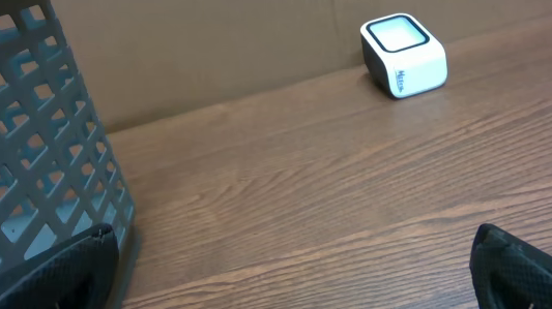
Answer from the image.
1. What's the range from the camera to the small white box scanner (centimeters)? Just the number.
47.9
2. What left-right shift would put the TCP in line with the small white box scanner (centimeters)?
right: 16.2
